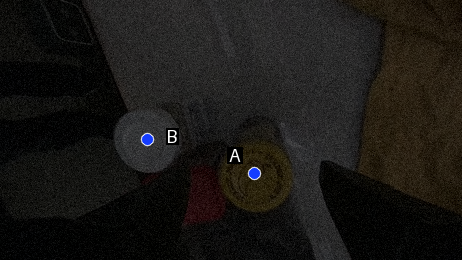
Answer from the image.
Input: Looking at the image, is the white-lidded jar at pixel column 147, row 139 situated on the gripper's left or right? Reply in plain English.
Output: left
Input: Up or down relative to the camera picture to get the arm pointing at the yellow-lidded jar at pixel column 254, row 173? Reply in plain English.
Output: Down, in the camera frame.
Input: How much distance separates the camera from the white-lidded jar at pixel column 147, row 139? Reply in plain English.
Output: Close to 15.9 centimetres.
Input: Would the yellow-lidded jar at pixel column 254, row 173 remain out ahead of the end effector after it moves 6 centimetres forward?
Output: no
